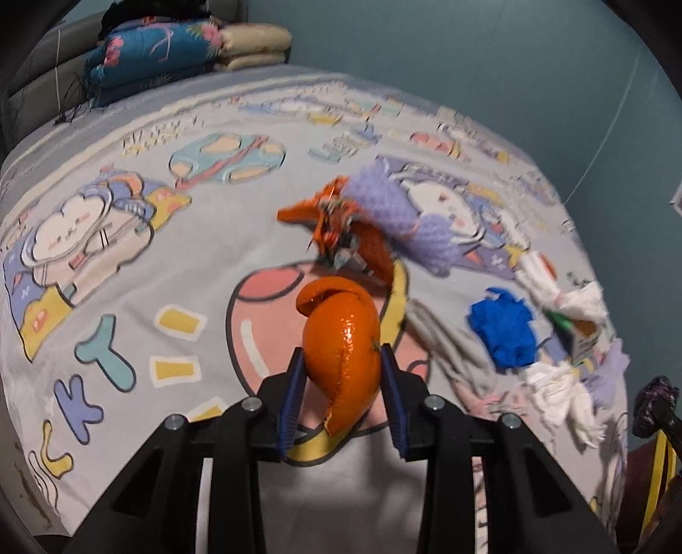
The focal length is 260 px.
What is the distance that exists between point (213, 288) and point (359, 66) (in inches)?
68.04

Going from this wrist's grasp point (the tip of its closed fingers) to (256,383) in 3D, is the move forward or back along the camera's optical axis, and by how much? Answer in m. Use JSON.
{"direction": "forward", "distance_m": 0.019}

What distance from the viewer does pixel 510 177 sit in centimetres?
54.1

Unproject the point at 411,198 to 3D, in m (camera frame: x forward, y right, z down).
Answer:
(0.337, 0.097, -0.125)

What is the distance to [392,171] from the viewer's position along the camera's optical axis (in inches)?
14.81

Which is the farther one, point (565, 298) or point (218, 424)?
point (565, 298)

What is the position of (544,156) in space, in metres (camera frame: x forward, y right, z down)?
(1.043, 1.202, -0.787)

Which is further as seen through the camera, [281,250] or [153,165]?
[153,165]

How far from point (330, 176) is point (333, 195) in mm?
125

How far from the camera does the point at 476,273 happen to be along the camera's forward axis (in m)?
0.27

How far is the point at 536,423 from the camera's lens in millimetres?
162

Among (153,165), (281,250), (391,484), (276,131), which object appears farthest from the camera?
(276,131)

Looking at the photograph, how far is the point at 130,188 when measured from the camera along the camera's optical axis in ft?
0.78

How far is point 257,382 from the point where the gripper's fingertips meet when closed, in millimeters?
60

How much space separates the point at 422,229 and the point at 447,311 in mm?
79

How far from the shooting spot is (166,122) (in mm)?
387

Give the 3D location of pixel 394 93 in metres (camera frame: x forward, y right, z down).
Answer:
(1.029, 0.272, -0.993)

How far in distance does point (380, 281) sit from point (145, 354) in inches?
7.66

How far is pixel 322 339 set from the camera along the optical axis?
10.1 cm

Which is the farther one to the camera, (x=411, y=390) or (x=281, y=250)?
(x=281, y=250)

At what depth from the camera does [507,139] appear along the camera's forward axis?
1.11m

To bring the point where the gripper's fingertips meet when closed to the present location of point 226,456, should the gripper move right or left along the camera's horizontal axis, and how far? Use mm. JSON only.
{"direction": "left", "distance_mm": 29}

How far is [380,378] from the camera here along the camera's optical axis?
103 millimetres

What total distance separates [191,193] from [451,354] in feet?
1.01

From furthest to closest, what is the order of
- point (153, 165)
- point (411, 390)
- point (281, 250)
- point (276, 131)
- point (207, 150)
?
point (276, 131), point (207, 150), point (153, 165), point (281, 250), point (411, 390)

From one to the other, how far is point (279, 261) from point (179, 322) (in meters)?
0.10

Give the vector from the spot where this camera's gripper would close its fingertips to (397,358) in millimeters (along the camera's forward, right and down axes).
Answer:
(53, 41, 15)
